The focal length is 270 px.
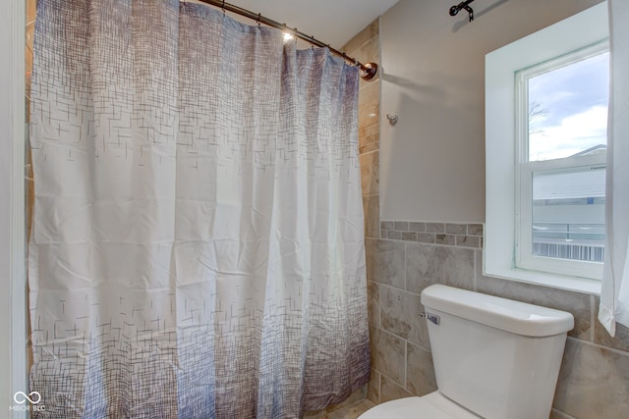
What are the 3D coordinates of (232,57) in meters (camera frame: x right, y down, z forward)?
(-0.34, -0.64, 1.13)

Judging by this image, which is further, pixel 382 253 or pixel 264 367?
pixel 382 253

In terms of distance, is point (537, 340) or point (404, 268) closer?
point (537, 340)

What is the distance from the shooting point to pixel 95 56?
873 mm

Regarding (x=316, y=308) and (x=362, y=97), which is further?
(x=362, y=97)

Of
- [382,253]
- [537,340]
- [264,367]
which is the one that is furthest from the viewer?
[382,253]

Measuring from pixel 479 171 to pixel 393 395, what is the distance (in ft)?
3.77

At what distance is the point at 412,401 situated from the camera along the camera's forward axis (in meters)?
1.01

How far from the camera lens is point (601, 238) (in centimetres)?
90

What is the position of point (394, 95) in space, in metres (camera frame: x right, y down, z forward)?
(0.41, -0.59, 1.39)

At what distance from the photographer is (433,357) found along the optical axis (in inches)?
41.3

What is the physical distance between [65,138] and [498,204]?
5.08 ft

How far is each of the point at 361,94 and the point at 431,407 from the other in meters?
1.55

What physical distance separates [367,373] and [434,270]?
0.72 metres

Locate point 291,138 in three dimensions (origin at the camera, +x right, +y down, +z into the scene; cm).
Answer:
(-10, -32, 121)

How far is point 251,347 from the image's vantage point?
1146 mm

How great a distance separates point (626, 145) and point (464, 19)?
782mm

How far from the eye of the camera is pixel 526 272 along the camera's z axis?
3.47ft

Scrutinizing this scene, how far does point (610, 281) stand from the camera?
2.27 feet

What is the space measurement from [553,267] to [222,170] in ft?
4.31

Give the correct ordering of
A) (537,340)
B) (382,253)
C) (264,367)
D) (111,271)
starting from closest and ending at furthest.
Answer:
(537,340), (111,271), (264,367), (382,253)

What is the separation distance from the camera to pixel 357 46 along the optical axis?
5.40ft

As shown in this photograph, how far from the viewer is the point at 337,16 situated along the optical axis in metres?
1.46
